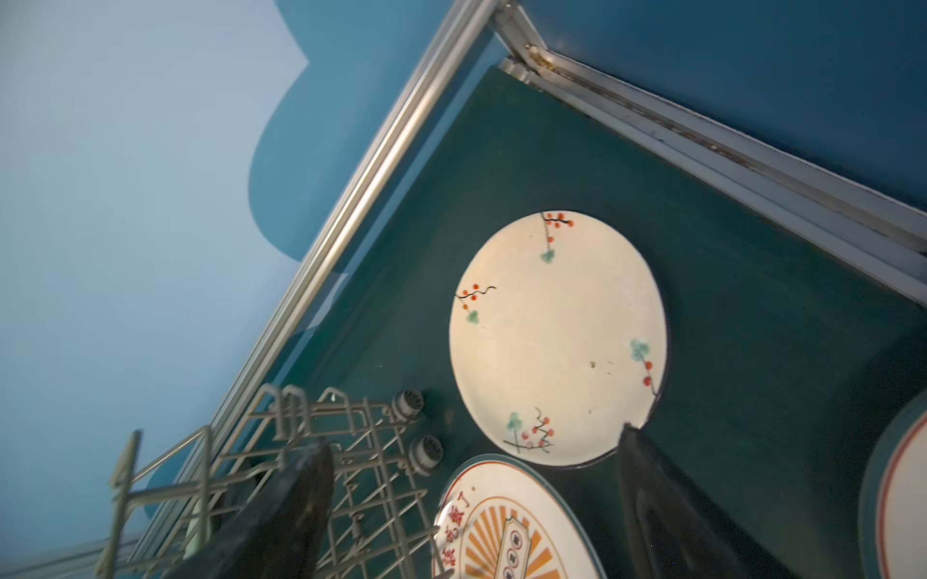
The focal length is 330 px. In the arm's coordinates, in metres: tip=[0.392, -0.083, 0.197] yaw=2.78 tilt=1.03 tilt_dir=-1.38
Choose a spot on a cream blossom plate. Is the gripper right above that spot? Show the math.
Cream blossom plate: pixel (556, 340)
Spot straight below the gripper: (632, 416)
Error right in the image ≈ -0.053 m
Error up in the image ≈ 0.053 m
Image right, in the arm's axes = (cos(yaw), sin(yaw)) = (cos(2.78), sin(2.78)) = (-0.935, 0.354)
Image up, in the arm's axes = (-sin(yaw), cos(yaw)) = (-0.354, -0.935)
Move = error right × image right + error up × image up = -0.053 × (-0.935, 0.354) + 0.053 × (-0.354, -0.935) = (0.031, -0.068) m
Target = tip + move = (0.392, -0.083) + (0.031, -0.068) = (0.423, -0.151) m
Distance to move = √(0.031² + (-0.068)²) = 0.075 m
Lined up (within 0.02 m)? 0.075 ≥ 0.02, so no
